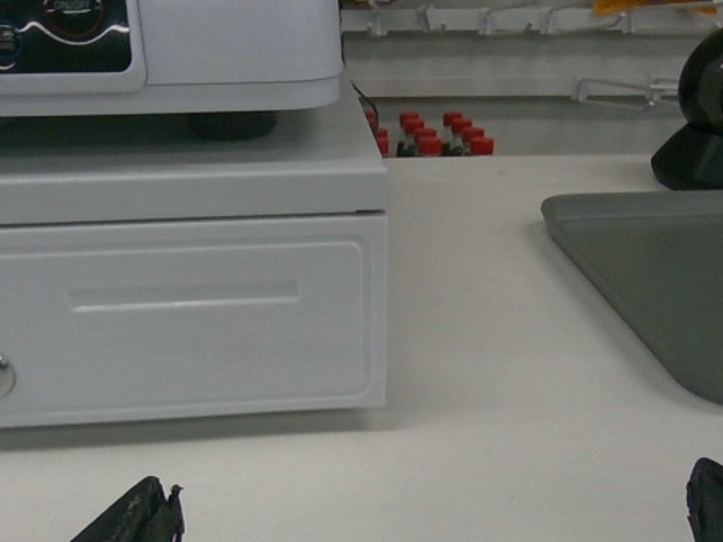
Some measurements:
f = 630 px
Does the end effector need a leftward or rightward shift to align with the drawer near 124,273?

Left, that's it.

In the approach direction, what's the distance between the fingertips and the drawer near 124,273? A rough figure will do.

Roughly 5 in ahead of the tips.

